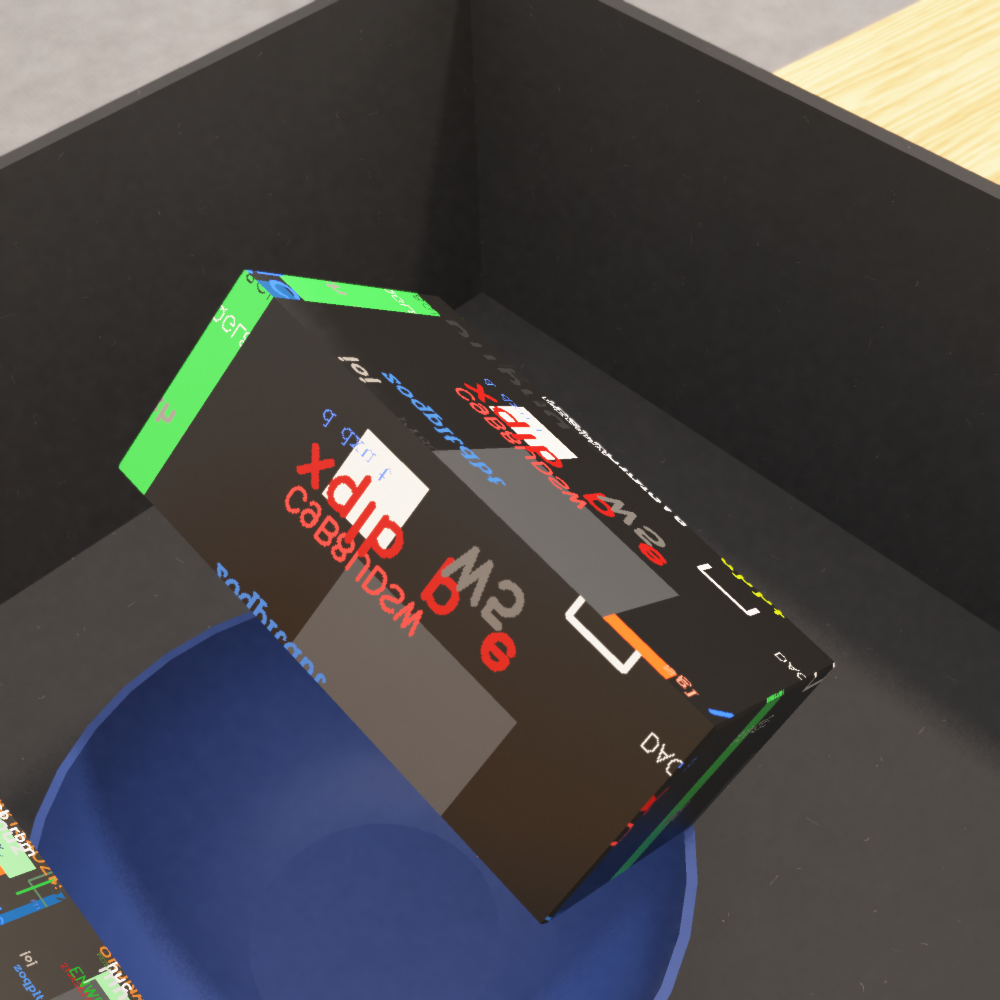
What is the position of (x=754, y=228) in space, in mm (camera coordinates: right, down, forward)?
(87, -93, 529)

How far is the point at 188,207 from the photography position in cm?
53.0

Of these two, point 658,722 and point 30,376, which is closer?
point 658,722

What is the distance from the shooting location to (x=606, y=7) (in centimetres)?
52.3

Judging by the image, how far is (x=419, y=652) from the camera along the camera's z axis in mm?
363

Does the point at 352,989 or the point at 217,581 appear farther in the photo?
the point at 217,581

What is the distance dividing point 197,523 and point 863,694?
25.4 cm

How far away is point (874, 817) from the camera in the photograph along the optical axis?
1.642 ft

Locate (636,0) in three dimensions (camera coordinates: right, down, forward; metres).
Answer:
(0.223, -0.816, 2.518)

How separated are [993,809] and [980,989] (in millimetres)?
63

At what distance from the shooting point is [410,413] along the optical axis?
0.370m

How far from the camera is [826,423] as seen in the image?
55.7 centimetres

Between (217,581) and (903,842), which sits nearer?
(903,842)

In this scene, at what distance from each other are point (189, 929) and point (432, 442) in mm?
196

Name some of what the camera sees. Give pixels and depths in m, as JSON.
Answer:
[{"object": "box", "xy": [469, 578], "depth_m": 0.356}]

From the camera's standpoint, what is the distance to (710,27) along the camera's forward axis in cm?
245.8

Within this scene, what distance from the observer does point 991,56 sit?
80.4 cm

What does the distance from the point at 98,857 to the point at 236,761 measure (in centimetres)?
5.5
